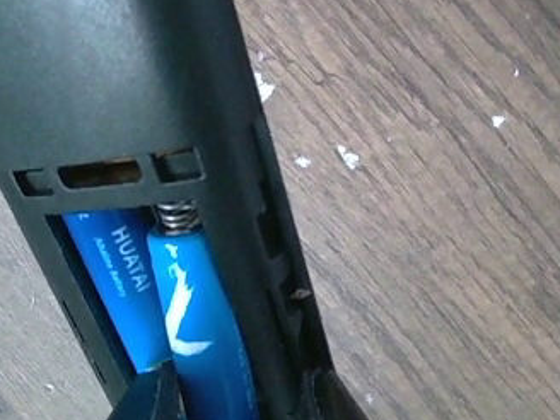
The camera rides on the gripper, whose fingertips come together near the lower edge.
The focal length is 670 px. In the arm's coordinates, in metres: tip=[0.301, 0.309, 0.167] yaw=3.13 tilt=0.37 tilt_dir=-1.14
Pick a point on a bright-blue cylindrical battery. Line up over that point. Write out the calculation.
Bright-blue cylindrical battery: pixel (200, 323)
Spot straight below the gripper: (267, 409)
Offset right in the picture ≈ -0.007 m
Offset up in the picture ≈ 0.016 m
Picture right, in the arm's axes = (cos(yaw), sin(yaw)) = (cos(3.13), sin(3.13)) = (-1.000, 0.012)
Picture up, in the arm's axes = (-sin(yaw), cos(yaw)) = (-0.012, -1.000)
Move = offset right × picture right + offset up × picture up = -0.007 × (-1.000, 0.012) + 0.016 × (-0.012, -1.000) = (0.007, -0.016) m
Goal = tip + move = (0.301, 0.309) + (0.007, -0.016) = (0.308, 0.293) m
Distance to move = √(0.007² + (-0.016)²) = 0.017 m
Lined up before moving (within 0.02 m)? 0.017 < 0.02, so yes
